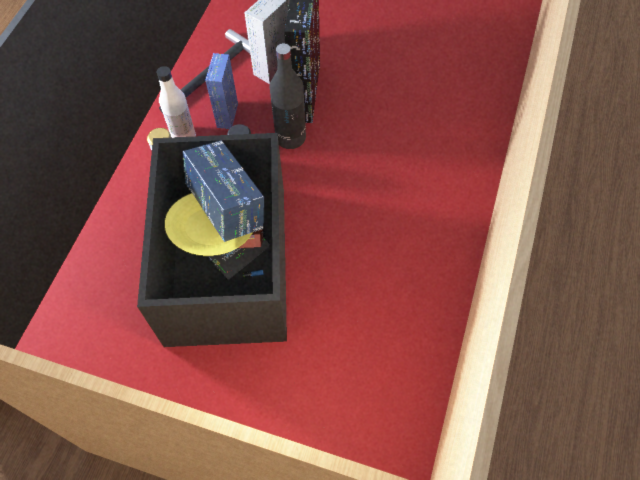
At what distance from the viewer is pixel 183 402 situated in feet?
4.421

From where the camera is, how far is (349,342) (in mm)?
1403

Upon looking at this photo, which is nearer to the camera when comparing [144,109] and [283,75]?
[283,75]

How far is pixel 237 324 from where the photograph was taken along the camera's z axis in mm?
1308

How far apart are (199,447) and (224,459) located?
5.6 centimetres

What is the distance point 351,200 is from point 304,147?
0.191m

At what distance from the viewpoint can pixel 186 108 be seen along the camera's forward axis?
1563mm

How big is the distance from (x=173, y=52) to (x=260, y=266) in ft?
4.505

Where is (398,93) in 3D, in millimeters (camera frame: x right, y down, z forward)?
(203, -379, 1723)

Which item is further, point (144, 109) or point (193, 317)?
point (144, 109)

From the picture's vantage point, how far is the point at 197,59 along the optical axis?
178.8 centimetres

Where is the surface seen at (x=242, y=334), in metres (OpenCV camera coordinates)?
(-0.158, 0.192, 1.358)

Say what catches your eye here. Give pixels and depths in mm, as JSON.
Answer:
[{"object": "box", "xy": [223, 190], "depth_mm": 1275}]

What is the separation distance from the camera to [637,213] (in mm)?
2268

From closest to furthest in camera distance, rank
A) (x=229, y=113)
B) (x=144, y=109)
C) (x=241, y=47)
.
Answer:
(x=229, y=113)
(x=241, y=47)
(x=144, y=109)

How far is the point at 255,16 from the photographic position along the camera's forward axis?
5.137ft

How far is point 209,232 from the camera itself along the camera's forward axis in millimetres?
1340

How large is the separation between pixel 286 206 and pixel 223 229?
1.024 ft
